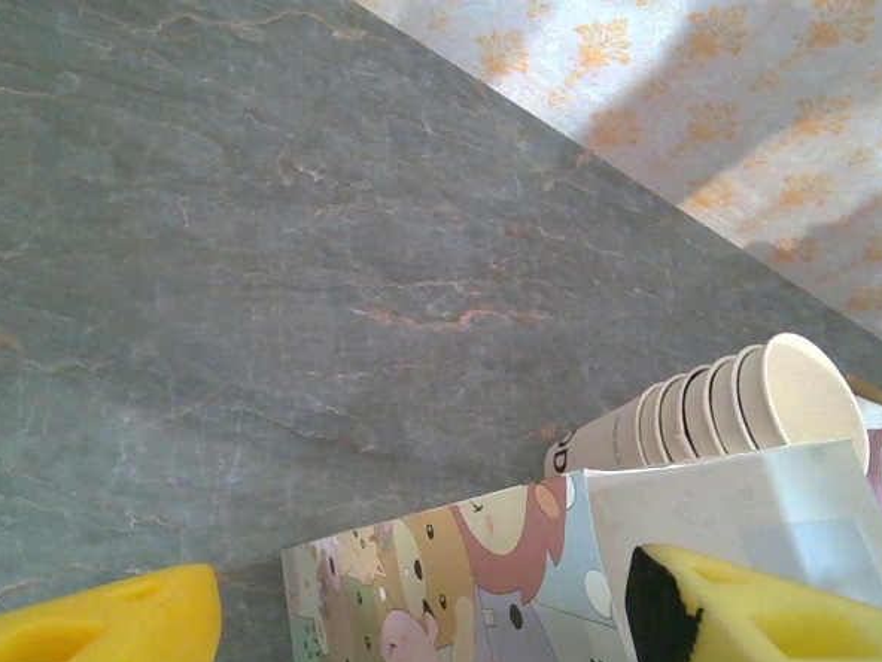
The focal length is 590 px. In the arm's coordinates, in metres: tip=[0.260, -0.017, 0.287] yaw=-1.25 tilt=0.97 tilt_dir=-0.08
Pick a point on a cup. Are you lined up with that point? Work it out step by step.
Cup: pixel (797, 398)
Where the gripper would land, going straight down: (179, 604)
Offset right in the picture ≈ 0.273 m
Offset up in the picture ≈ 0.099 m
Picture right, in the arm's axes = (cos(yaw), sin(yaw)) = (cos(-1.25), sin(-1.25)) = (0.315, -0.949)
Picture up, in the arm's axes = (-sin(yaw), cos(yaw)) = (0.949, 0.315)
Move = offset right · picture right + offset up · picture up = 0.273 · (0.315, -0.949) + 0.099 · (0.949, 0.315) = (0.180, -0.228) m
Target = tip + move = (0.260, -0.017) + (0.180, -0.228) = (0.440, -0.245) m
Length of the move = √(0.180² + (-0.228)²) = 0.290 m
Lined up (within 0.02 m)? 0.290 ≥ 0.02, so no
